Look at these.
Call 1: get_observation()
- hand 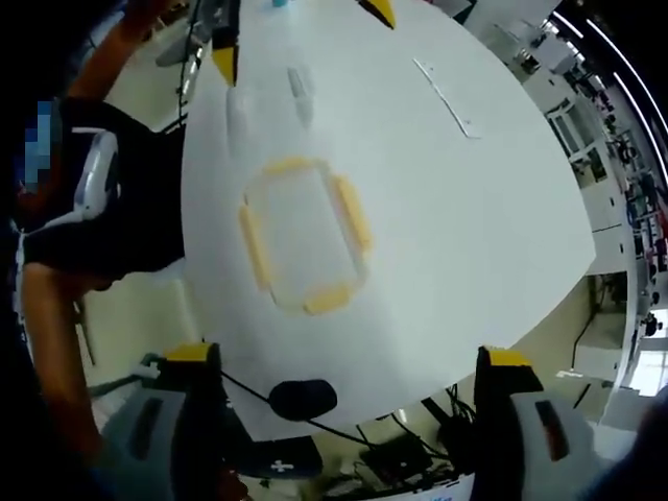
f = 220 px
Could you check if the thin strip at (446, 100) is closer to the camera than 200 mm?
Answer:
no
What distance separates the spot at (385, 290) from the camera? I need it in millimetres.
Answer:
305 mm
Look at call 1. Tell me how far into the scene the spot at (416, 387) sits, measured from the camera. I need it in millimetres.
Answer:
290 mm
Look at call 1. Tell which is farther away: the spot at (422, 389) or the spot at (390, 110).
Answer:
the spot at (390, 110)
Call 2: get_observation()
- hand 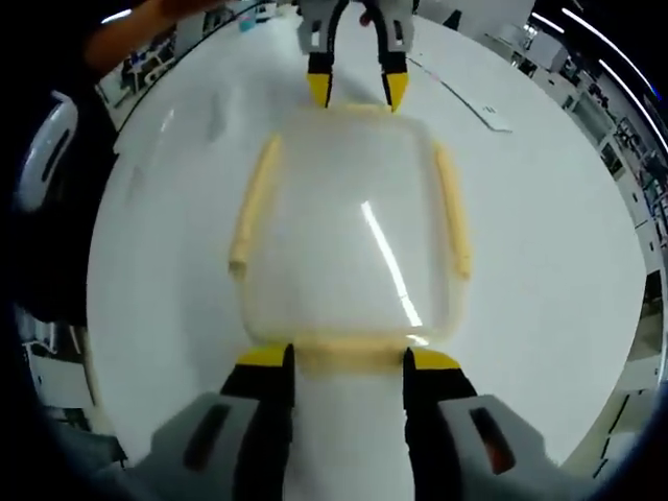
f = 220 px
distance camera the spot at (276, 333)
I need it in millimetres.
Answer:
123 mm
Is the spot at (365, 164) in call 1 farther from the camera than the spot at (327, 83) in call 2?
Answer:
yes
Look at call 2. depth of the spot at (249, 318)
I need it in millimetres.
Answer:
126 mm
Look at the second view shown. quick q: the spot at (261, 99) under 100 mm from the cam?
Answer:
no
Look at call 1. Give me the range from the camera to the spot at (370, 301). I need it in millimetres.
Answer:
300 mm
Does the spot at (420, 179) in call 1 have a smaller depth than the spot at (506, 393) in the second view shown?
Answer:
no
